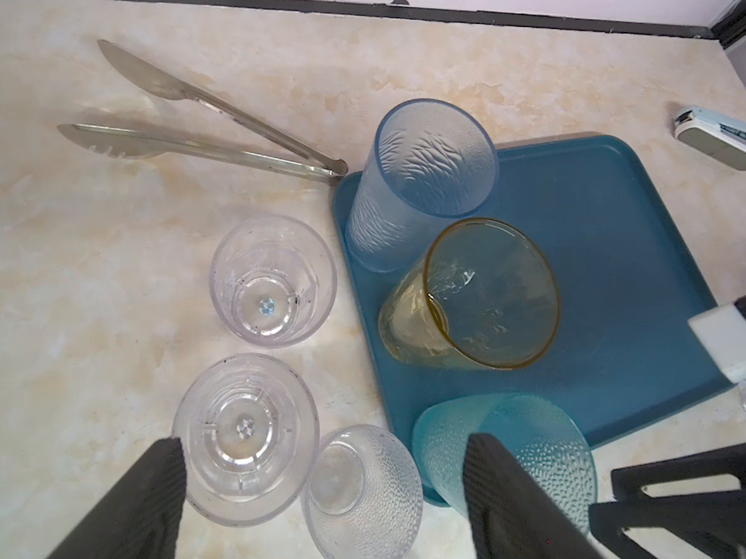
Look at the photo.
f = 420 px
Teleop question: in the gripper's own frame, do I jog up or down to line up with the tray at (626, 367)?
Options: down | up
down
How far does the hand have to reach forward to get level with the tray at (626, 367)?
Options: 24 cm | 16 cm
24 cm
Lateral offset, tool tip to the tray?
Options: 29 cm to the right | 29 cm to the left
29 cm to the right
